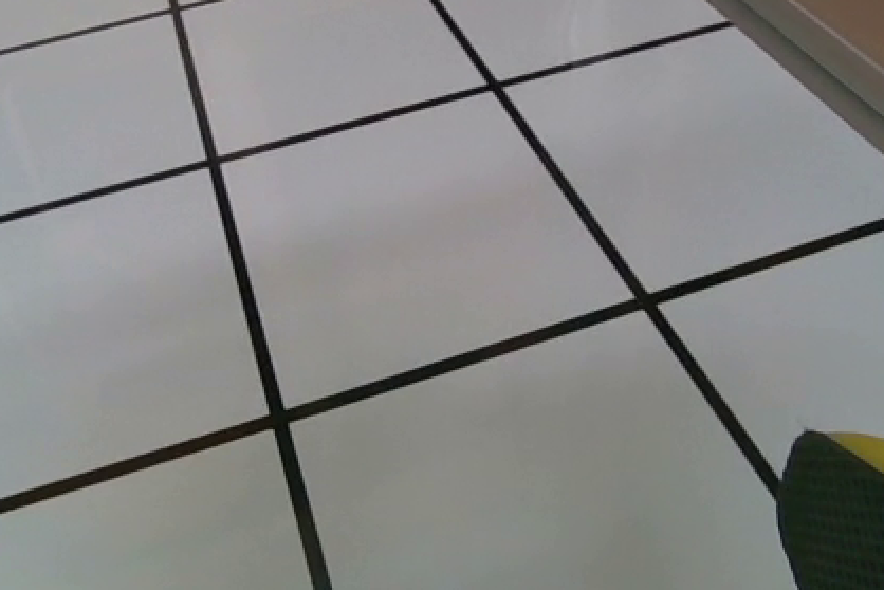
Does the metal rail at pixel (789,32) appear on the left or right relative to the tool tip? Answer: Right
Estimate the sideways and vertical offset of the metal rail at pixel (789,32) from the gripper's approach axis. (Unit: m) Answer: 0.168 m to the right, 0.025 m down
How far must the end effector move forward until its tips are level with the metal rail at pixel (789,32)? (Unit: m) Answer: ~0.257 m
